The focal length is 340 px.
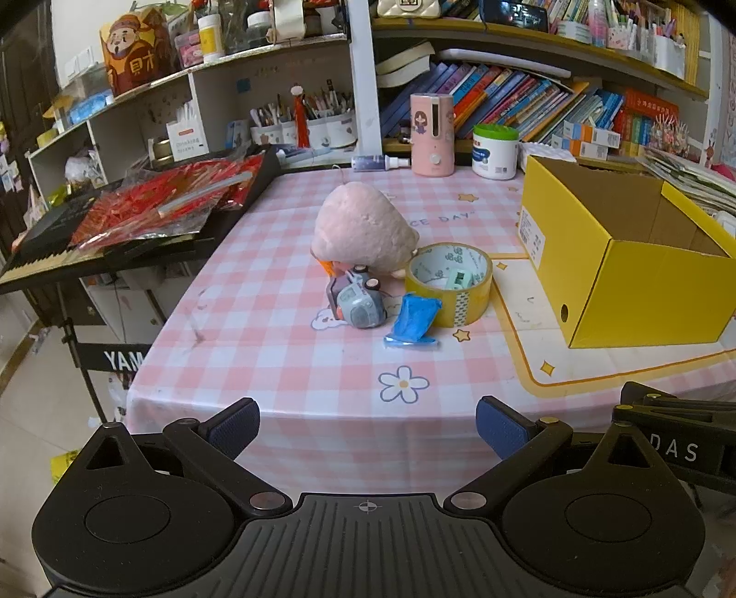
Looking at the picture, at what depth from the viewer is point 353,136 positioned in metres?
0.809

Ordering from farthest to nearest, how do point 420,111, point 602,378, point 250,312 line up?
point 420,111 → point 250,312 → point 602,378

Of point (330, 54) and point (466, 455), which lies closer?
point (466, 455)

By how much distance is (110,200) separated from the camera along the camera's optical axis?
1.919 feet

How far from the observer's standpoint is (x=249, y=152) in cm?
64.9

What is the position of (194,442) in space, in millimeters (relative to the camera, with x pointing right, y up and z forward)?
(-47, -34, 80)

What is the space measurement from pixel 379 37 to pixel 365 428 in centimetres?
78.6

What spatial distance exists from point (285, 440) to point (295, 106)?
0.641m

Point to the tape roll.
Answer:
(450,283)

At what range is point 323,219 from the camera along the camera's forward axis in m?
0.300

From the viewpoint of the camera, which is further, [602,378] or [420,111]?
[420,111]

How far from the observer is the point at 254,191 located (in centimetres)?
60.1

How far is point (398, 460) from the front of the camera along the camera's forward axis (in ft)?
0.907

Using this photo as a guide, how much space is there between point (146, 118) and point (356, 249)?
43.86 inches

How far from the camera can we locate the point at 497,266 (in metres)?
0.387

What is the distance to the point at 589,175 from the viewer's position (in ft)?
1.185

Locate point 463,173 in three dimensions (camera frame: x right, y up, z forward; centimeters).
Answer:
(18.9, 29.2, 63.6)

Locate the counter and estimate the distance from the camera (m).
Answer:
(285, 331), 0.331 m

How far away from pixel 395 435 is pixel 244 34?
35.73 inches
